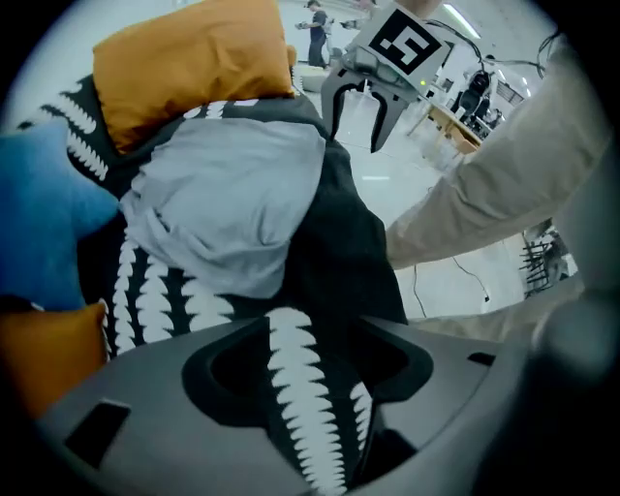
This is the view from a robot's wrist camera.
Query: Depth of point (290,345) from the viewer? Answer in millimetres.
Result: 161 millimetres.
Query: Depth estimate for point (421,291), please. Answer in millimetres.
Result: 784 millimetres.
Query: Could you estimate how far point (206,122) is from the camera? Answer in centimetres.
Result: 19 centimetres.
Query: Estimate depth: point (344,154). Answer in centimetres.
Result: 26 centimetres.
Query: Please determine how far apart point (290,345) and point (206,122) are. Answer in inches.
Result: 16 inches.
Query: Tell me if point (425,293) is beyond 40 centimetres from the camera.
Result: Yes.
